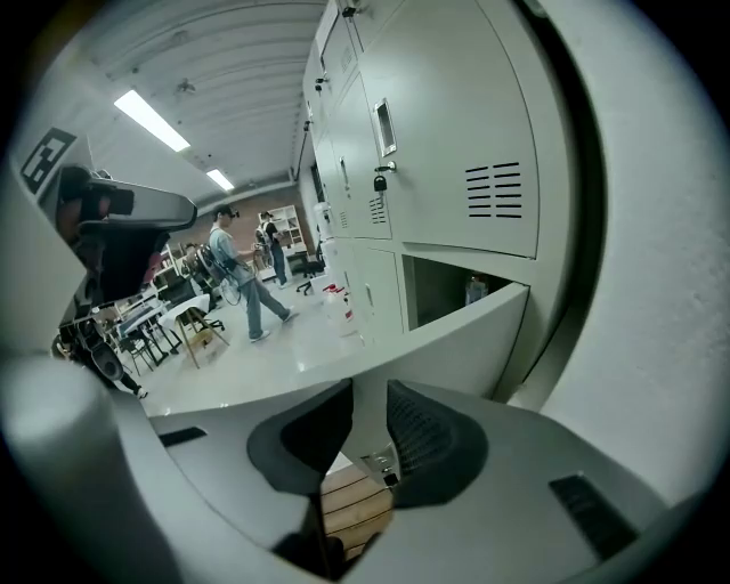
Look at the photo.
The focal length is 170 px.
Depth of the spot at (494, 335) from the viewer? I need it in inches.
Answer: roughly 6.0 inches
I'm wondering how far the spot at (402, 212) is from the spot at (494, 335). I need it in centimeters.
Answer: roughly 26.8 centimeters
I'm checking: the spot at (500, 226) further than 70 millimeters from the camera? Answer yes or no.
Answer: yes
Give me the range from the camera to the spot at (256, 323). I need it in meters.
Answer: roughly 2.070 meters
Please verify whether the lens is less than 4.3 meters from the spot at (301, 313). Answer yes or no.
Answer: yes
